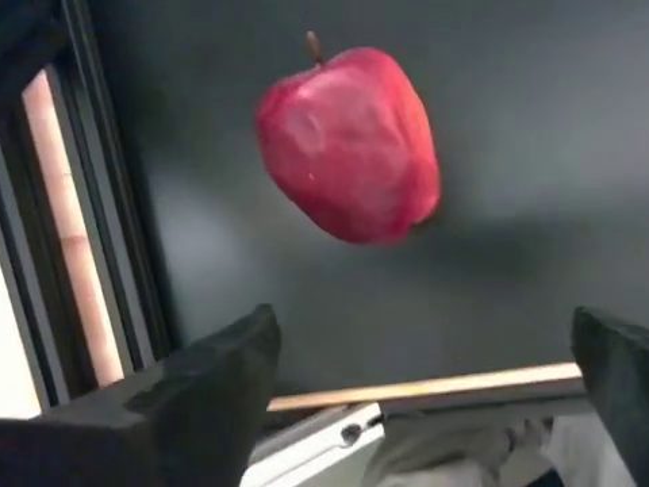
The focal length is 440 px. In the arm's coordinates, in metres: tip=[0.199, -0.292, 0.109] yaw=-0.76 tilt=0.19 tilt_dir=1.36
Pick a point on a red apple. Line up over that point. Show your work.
Red apple: pixel (341, 117)
Where the gripper would land: (433, 243)
Gap right in the image ≈ -0.034 m
Gap up in the image ≈ 0.056 m
Image right, in the arm's axes = (cos(yaw), sin(yaw)) = (cos(-0.76), sin(-0.76)) = (0.725, -0.689)
Image up, in the arm's axes = (-sin(yaw), cos(yaw)) = (0.689, 0.725)
Move = gap right × image right + gap up × image up = -0.034 × (0.725, -0.689) + 0.056 × (0.689, 0.725) = (0.014, 0.064) m
Target = tip + move = (0.199, -0.292) + (0.014, 0.064) = (0.213, -0.228) m
Distance to move = √(0.014² + 0.064²) = 0.066 m
Already lined up (within 0.02 m)? 0.066 ≥ 0.02, so no
